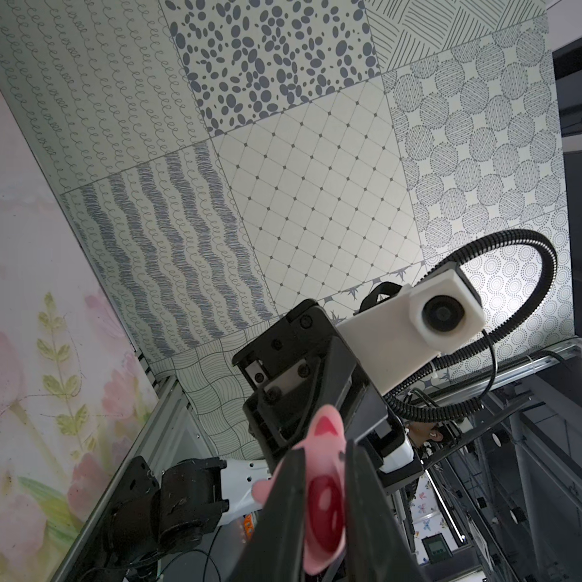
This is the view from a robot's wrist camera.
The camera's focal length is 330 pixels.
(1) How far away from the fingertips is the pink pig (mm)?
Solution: 6
